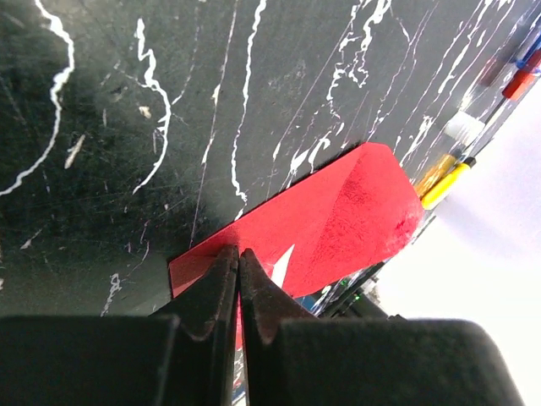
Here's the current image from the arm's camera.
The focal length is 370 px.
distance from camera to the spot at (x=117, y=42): 0.061 m
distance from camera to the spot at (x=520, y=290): 0.684 m
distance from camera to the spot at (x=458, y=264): 0.751 m
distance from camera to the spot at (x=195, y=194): 0.107 m
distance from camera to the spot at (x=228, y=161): 0.108 m
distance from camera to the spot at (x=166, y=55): 0.070 m
